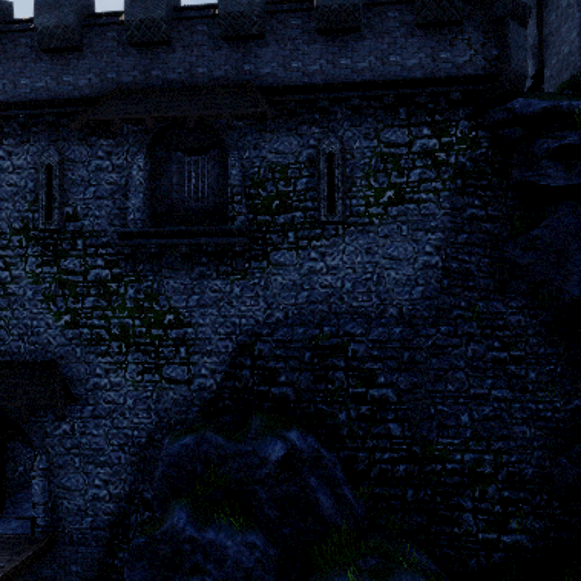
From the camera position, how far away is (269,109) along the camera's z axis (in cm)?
1424

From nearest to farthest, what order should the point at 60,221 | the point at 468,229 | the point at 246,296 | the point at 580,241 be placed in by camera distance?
the point at 580,241 → the point at 468,229 → the point at 246,296 → the point at 60,221

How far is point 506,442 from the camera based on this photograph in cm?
1336

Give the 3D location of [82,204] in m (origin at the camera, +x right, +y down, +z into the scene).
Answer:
(-6.79, -2.83, 16.55)

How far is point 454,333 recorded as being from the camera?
14170 mm

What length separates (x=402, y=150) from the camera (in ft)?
48.8

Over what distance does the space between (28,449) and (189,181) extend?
12.9 metres

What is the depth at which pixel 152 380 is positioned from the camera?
1598 centimetres

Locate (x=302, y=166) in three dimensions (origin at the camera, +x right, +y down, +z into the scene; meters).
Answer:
(0.44, -3.90, 15.38)

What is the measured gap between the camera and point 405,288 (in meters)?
14.7

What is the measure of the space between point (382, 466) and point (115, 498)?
339 inches

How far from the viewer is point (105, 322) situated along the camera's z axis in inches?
642

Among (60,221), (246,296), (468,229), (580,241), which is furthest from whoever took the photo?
(60,221)

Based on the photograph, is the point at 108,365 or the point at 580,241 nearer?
the point at 580,241

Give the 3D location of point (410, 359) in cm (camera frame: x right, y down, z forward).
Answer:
(357, 204, 1431)

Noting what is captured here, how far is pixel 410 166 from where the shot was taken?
14819 millimetres

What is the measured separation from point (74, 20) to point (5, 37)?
2.78 metres

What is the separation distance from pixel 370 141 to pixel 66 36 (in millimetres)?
10223

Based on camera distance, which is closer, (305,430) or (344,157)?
(305,430)

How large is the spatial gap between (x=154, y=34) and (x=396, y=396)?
13.3 meters

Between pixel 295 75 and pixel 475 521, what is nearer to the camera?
pixel 475 521

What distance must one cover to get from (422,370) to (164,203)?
984 cm

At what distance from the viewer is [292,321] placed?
15.2m
